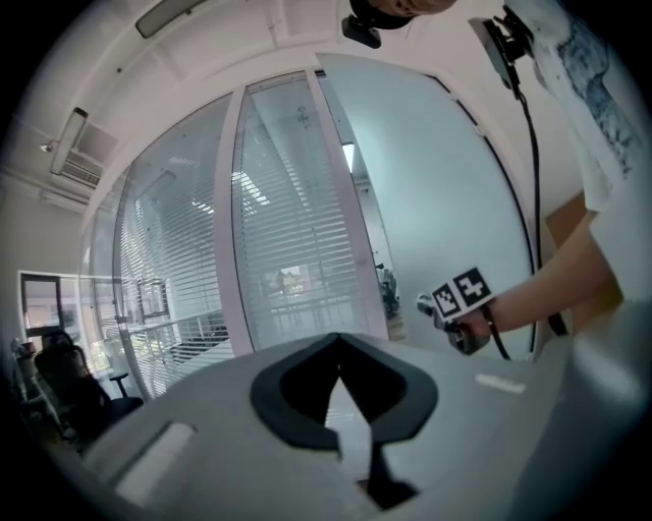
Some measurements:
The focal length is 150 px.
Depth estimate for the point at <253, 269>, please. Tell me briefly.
The point at <253, 269> appears at a camera distance of 45.1 centimeters.
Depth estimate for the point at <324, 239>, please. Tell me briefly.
The point at <324, 239> appears at a camera distance of 45.3 centimeters.
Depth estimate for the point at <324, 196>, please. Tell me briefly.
The point at <324, 196> appears at a camera distance of 46.4 centimeters.
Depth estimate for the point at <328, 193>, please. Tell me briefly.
The point at <328, 193> appears at a camera distance of 46.5 centimeters.
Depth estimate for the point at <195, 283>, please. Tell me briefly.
The point at <195, 283> appears at a camera distance of 44.9 centimeters.
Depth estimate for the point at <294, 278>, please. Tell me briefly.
The point at <294, 278> appears at a camera distance of 44.6 centimeters.
